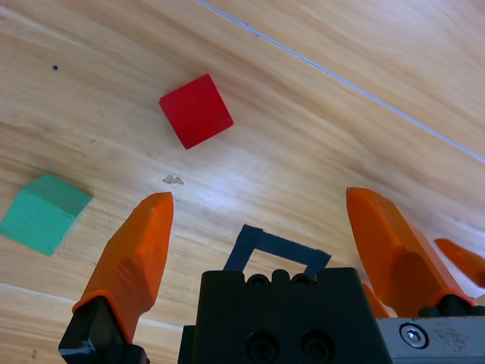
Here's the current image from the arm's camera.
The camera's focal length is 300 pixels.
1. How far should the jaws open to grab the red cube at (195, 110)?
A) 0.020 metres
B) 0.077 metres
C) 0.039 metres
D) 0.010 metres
C)
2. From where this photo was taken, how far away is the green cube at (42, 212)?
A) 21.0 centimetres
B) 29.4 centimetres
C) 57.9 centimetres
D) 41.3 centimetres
A)
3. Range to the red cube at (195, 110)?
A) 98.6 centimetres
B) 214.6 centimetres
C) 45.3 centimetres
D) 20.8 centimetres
D)
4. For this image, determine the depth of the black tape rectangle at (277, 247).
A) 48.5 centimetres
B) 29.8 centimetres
B)
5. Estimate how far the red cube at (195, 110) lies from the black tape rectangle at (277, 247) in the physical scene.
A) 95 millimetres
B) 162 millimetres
B)
